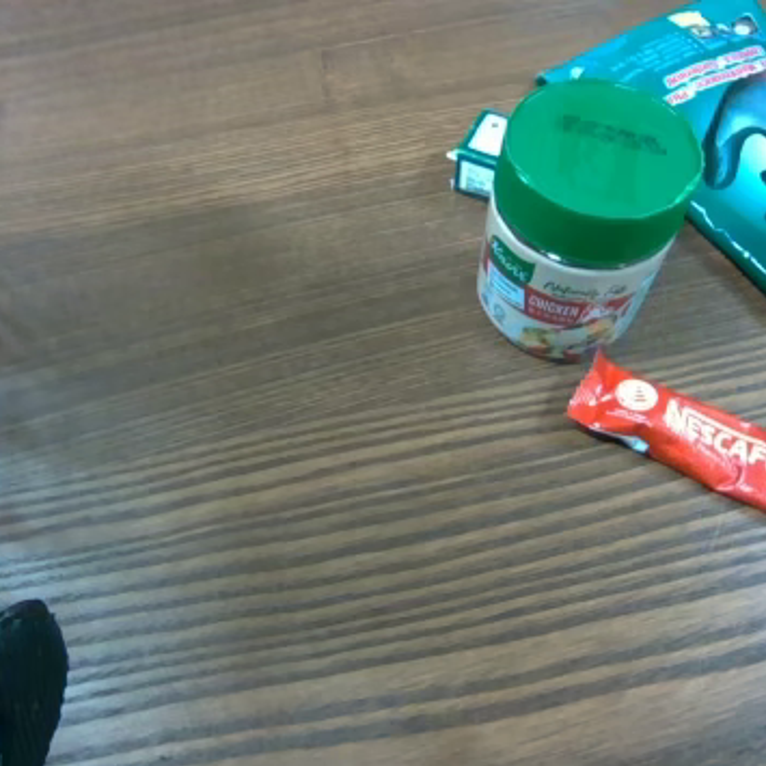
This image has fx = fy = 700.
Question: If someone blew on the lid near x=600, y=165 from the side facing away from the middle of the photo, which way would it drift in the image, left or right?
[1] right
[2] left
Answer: 2

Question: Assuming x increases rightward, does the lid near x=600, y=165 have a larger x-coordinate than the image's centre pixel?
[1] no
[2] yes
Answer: 2

